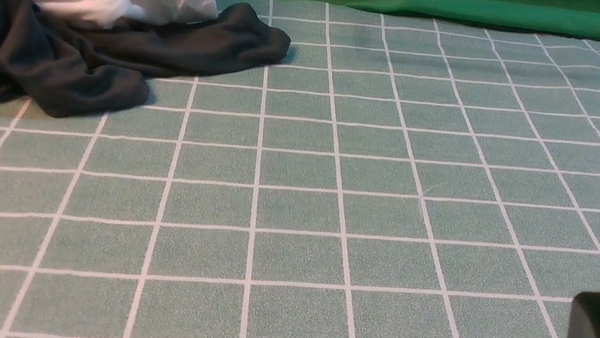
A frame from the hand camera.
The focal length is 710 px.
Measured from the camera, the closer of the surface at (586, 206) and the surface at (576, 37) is the surface at (586, 206).
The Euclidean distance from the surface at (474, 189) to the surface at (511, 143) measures 6.8 cm.
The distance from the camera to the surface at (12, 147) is 40.9 cm.
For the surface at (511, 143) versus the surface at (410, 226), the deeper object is the surface at (511, 143).
